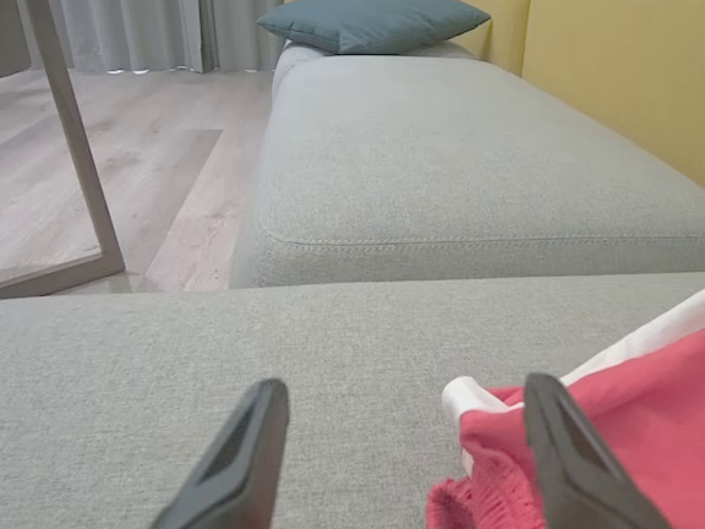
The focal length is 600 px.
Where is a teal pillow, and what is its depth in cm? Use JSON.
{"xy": [388, 18], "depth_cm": 151.9}
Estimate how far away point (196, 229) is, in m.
1.42
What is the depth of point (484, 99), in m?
1.00
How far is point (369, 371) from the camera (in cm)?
31.0
